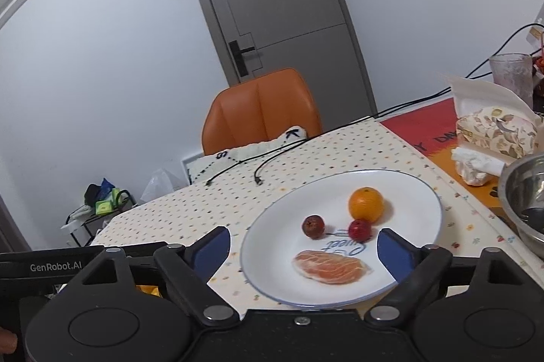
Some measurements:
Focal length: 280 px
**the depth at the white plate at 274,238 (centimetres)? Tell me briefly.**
Approximately 31.5 centimetres.

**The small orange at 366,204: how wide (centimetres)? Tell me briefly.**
Approximately 3.9 centimetres.

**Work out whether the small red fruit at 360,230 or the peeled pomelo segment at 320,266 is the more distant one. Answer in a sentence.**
The small red fruit, it's more distant.

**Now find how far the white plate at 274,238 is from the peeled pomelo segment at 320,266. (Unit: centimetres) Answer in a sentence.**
I'd say 8.9 centimetres.

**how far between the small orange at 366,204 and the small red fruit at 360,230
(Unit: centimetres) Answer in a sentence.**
It comes to 3.0 centimetres.

